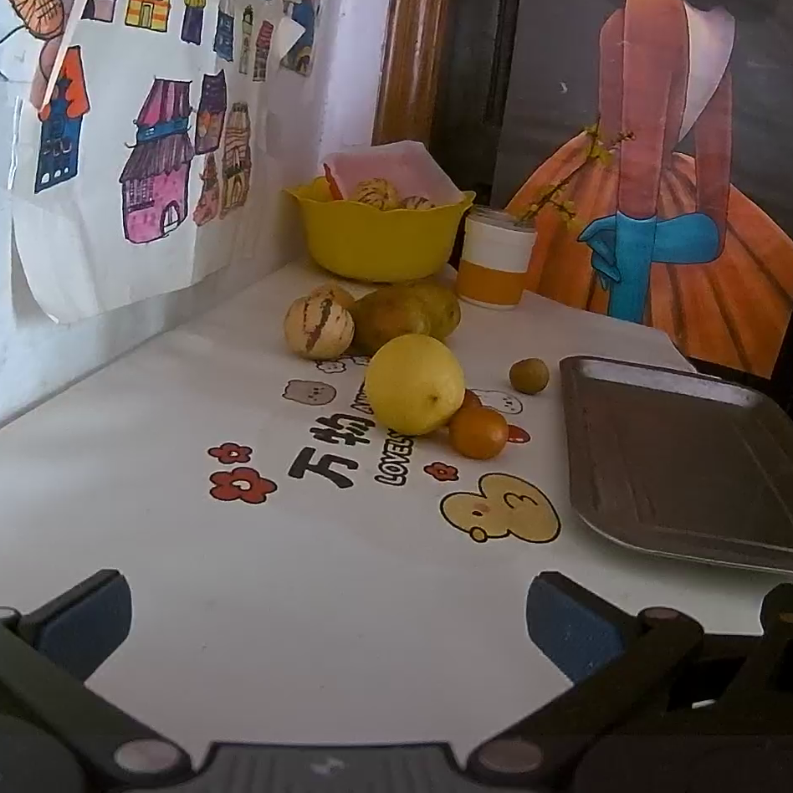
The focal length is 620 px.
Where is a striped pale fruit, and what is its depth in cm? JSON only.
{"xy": [316, 326], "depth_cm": 42.0}
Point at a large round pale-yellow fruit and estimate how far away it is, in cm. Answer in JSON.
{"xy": [414, 376], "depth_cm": 32.9}
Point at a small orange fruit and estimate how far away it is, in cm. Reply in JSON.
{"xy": [479, 432], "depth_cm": 32.9}
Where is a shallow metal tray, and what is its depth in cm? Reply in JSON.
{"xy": [683, 466], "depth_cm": 35.9}
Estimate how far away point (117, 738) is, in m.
0.06
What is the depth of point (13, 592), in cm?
19.2
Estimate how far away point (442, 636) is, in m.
0.21
